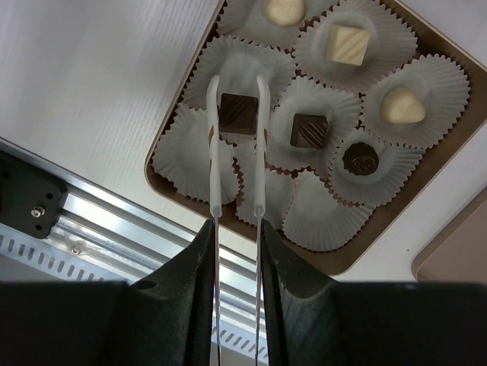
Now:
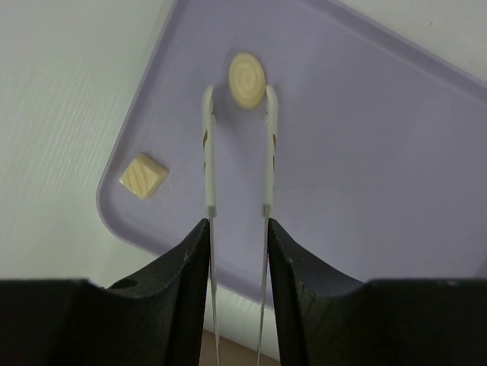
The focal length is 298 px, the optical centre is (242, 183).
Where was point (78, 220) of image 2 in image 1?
out of view
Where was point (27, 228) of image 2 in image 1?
out of view
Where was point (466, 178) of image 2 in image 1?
out of view
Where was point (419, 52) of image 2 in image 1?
out of view
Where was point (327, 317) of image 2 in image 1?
on the gripper
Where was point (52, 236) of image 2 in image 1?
out of view
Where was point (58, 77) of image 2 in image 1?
out of view
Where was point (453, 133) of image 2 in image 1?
out of view
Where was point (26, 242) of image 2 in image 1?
out of view
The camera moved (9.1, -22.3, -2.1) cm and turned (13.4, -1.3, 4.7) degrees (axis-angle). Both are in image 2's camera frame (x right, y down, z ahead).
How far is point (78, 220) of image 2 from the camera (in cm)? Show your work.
Same point in image 1: out of view, so can't triangulate
Depth ≈ 24.1 cm
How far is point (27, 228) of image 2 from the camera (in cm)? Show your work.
Same point in image 1: out of view, so can't triangulate
Depth ≈ 24.3 cm
